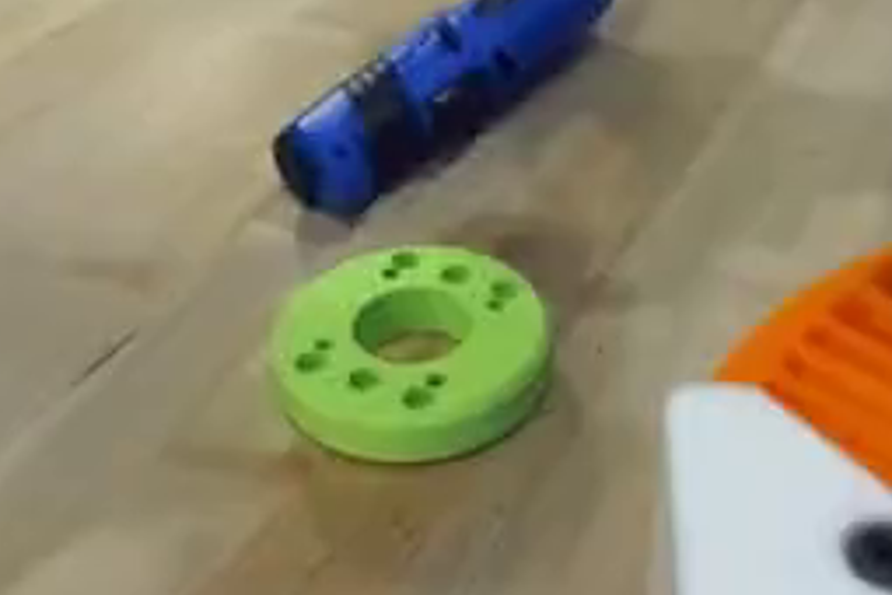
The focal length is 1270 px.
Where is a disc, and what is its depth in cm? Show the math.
Position in the image: (411, 355)
Edge pixels: (271, 353), (550, 353)
Apparent span = 550 - 271 = 279 px
Physical span ≈ 8.7 cm
Distance from the camera = focal length * physical span / apparent span = 1270 * 8.7 / 279 = 39.6 cm
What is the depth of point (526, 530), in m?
0.368
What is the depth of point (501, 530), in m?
0.368
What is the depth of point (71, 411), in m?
0.404
